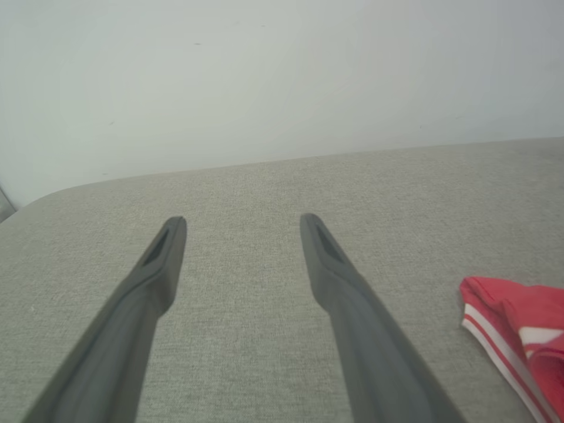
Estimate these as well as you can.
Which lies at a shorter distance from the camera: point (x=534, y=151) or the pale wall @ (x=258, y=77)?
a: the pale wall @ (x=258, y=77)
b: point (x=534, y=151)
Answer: b
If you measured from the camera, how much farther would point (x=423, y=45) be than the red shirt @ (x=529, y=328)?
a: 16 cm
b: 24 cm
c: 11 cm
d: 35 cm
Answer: d
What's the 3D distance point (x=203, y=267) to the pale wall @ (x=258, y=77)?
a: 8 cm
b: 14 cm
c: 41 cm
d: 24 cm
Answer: c
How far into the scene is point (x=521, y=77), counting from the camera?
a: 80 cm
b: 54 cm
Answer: b
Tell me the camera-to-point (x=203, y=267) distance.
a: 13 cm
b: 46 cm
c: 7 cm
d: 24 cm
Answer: d
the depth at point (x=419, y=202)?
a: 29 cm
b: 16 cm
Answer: a
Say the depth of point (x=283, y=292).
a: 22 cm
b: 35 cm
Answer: a
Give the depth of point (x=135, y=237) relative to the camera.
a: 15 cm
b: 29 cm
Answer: b
